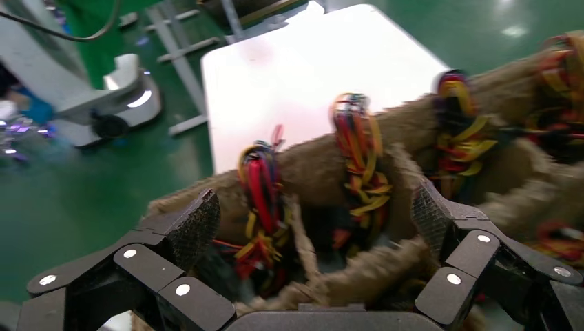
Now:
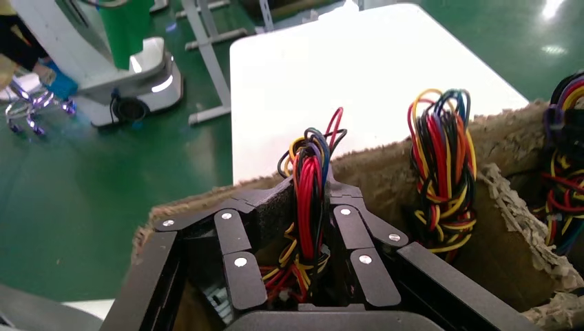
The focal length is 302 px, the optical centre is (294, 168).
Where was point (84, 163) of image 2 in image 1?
[69, 185]
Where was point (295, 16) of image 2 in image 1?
[263, 22]
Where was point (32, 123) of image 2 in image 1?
[11, 151]
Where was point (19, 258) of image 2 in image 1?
[13, 286]
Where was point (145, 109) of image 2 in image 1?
[125, 125]
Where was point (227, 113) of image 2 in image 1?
[206, 121]
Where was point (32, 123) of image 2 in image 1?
[12, 151]
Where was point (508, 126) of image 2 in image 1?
[408, 113]
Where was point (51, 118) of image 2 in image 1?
[30, 144]
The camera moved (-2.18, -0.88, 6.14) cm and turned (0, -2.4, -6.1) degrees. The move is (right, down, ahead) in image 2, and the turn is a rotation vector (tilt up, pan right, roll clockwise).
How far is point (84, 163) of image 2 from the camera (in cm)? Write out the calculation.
Same point in image 1: (69, 185)
Lens distortion: small
Corrected for the turn = (69, 185) rotated by (0, 2.4, 6.1) degrees = (88, 162)
Disparity in x = 88 - 84 = 4 px, too small to triangulate
Estimated depth ≈ 169.6 cm
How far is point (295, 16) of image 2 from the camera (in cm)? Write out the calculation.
Same point in image 1: (263, 22)
Lens distortion: small
Corrected for the turn = (263, 22) rotated by (0, 2.4, 6.1) degrees = (291, 21)
Disparity in y = 21 - 16 = 5 px, too small to triangulate
Estimated depth ≈ 152.8 cm
